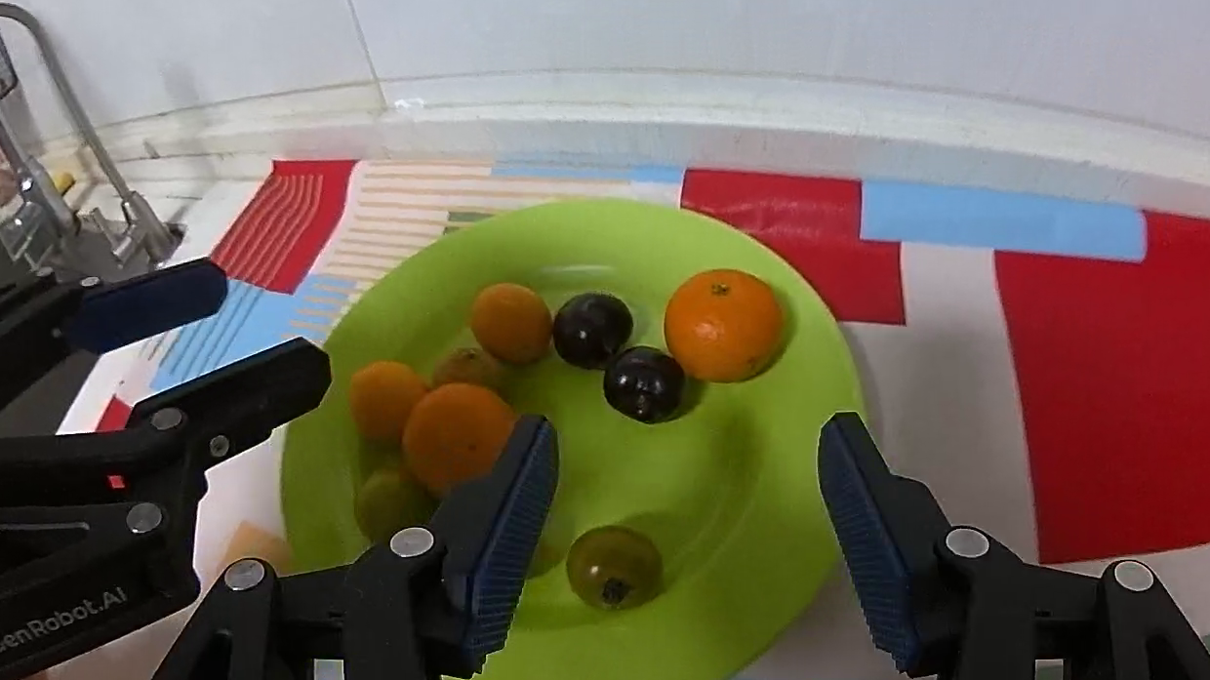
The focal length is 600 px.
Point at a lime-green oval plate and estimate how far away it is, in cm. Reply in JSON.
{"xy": [719, 485], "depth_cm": 19.1}
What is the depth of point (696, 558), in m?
0.171
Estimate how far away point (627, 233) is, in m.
0.263
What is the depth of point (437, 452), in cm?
17.2
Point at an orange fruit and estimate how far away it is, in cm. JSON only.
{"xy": [725, 317], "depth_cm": 19.8}
